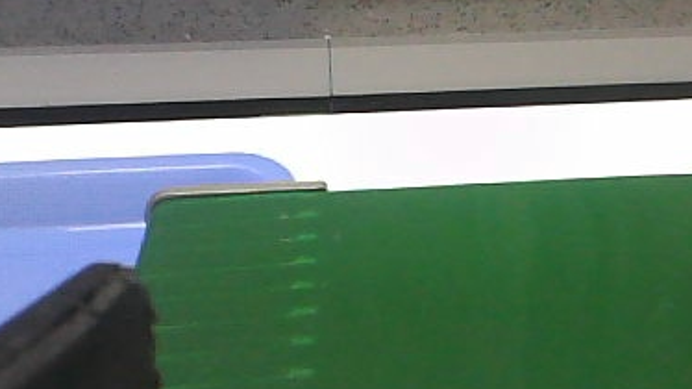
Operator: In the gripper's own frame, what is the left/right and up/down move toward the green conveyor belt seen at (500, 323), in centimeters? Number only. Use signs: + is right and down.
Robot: 2.7, 12.4
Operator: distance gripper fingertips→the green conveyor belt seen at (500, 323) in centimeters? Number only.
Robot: 23.3
